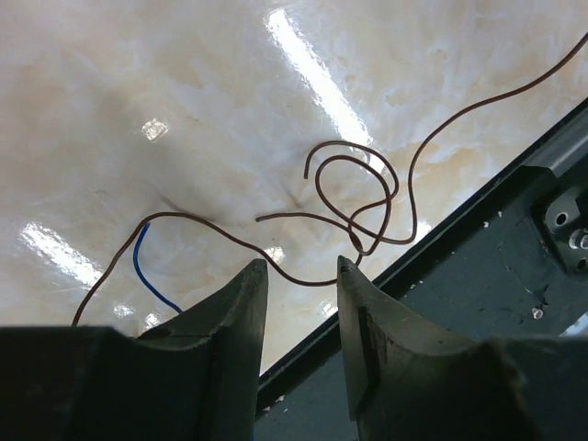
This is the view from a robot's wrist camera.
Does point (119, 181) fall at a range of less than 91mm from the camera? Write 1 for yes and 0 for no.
0
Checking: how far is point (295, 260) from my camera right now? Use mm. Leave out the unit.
183
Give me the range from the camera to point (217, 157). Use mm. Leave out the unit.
158
